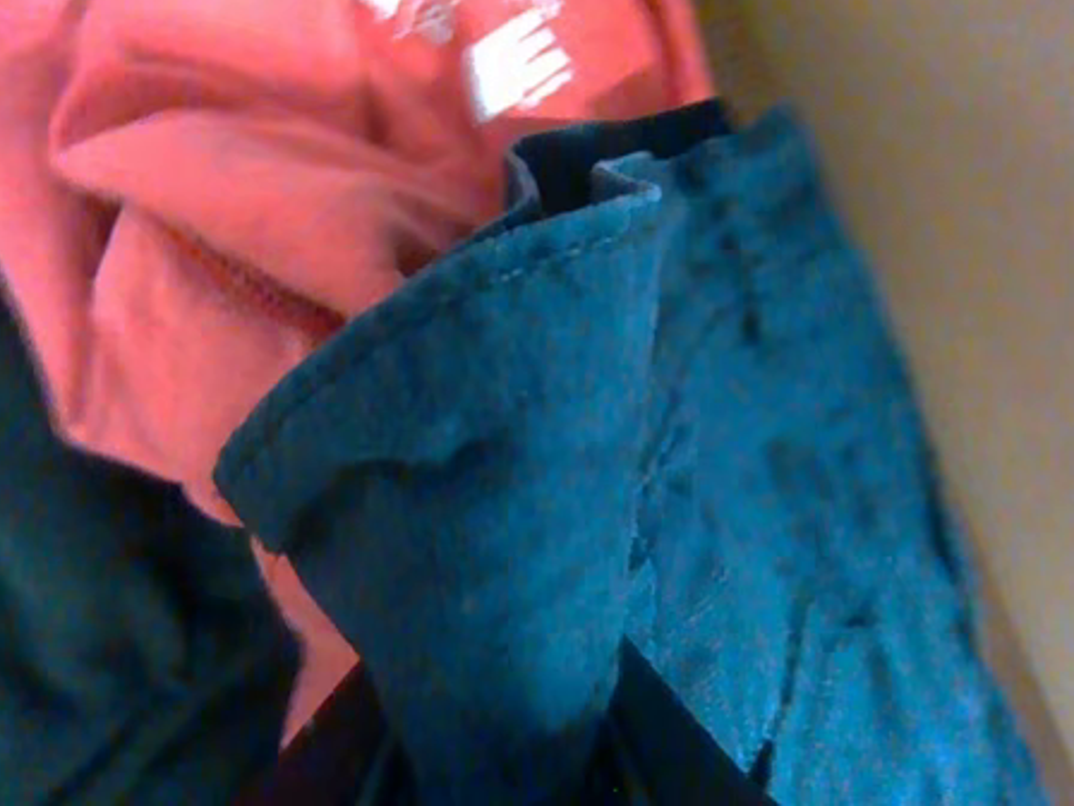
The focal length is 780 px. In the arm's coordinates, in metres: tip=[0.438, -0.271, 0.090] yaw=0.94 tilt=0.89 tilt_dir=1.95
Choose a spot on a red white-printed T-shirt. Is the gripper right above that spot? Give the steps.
Red white-printed T-shirt: at (221, 205)
Where the gripper would land: (302, 634)
Offset right in the image ≈ -0.033 m
Offset up in the image ≈ 0.064 m
Image right, in the arm's axes = (cos(yaw), sin(yaw)) = (cos(0.94), sin(0.94)) = (0.590, 0.808)
Image up, in the arm's axes = (-sin(yaw), cos(yaw)) = (-0.808, 0.590)
Move = offset right × image right + offset up × image up = -0.033 × (0.590, 0.808) + 0.064 × (-0.808, 0.590) = (-0.071, 0.011) m
Goal = tip + move = (0.438, -0.271) + (-0.071, 0.011) = (0.367, -0.260) m
Distance to move = √((-0.071)² + 0.011²) = 0.072 m
Lined up (within 0.02 m)? 0.072 ≥ 0.02, so no
